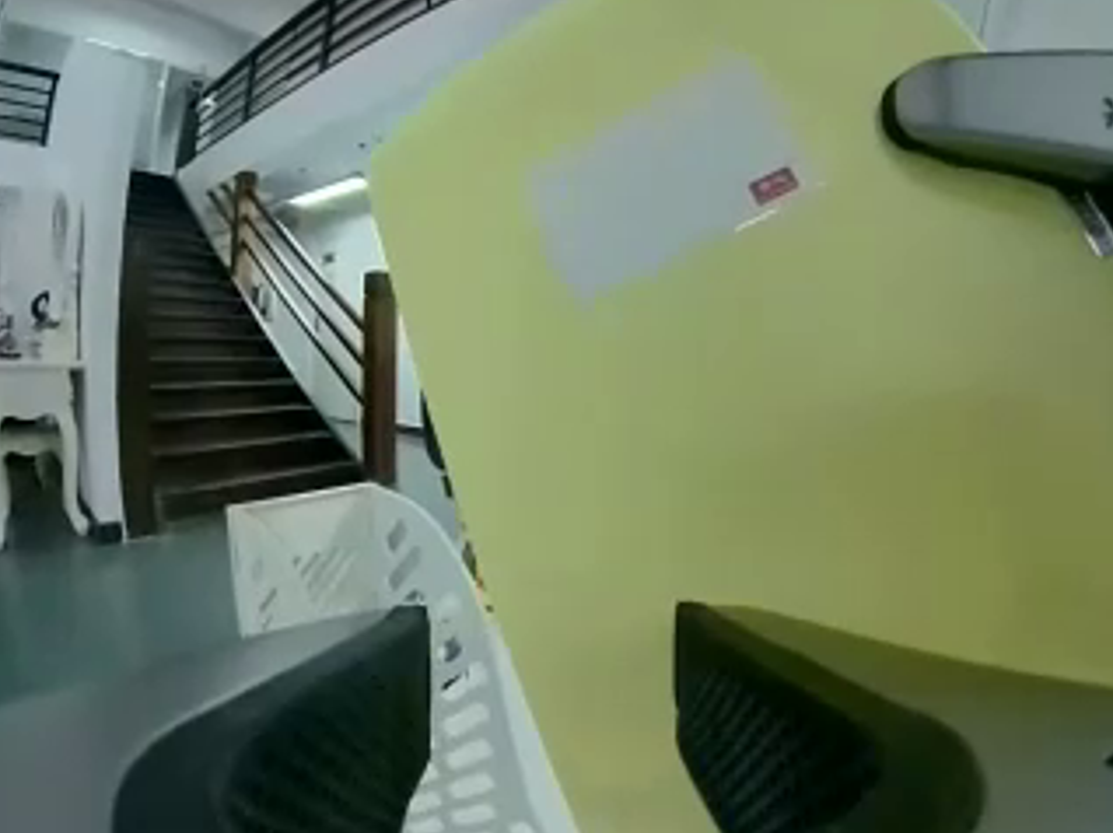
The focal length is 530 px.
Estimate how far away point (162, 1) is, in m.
4.600
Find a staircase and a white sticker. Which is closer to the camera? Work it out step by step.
Staircase: at (215, 425), depth ≈ 265.7 cm
White sticker: at (705, 162), depth ≈ 16.0 cm
Compare the depths: 16.0 < 265.7
Closer to the camera: white sticker
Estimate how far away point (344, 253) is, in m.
5.101
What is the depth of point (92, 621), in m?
1.260
